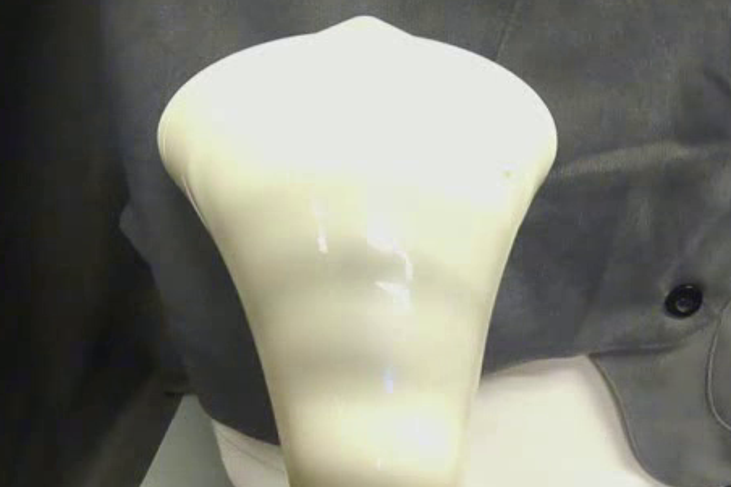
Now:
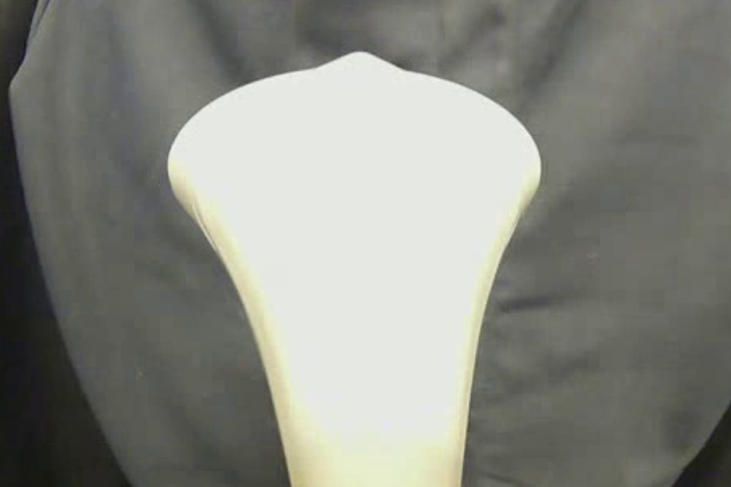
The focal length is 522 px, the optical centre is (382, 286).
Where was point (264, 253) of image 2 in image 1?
moved
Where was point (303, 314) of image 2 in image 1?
moved
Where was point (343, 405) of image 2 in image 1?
moved
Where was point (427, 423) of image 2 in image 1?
moved
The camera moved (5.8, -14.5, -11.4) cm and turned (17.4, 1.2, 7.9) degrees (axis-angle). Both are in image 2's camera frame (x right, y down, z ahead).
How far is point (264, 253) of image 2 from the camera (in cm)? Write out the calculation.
Match in image 1: it moved, so can't triangulate
Estimated depth: about 11.7 cm
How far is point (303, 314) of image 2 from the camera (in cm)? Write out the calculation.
Match in image 1: it moved, so can't triangulate
Estimated depth: about 11.4 cm
